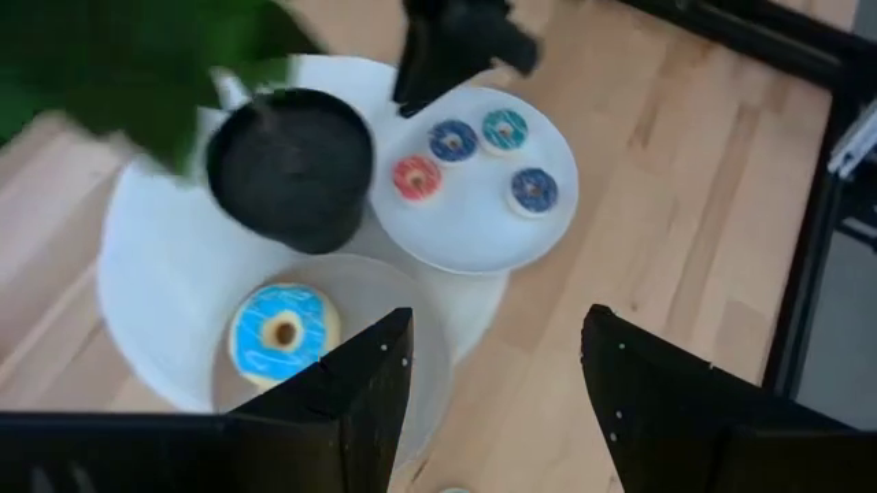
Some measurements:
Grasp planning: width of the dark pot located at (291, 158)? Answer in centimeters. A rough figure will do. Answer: About 12 centimeters.
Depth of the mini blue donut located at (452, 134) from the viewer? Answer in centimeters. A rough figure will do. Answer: About 43 centimeters.
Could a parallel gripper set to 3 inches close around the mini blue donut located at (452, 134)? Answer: Yes.
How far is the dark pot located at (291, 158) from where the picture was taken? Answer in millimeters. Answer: About 331 millimeters.
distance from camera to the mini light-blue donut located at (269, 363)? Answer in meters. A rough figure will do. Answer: About 0.33 meters.
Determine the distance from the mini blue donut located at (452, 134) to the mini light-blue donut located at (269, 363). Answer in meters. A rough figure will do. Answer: About 0.26 meters.
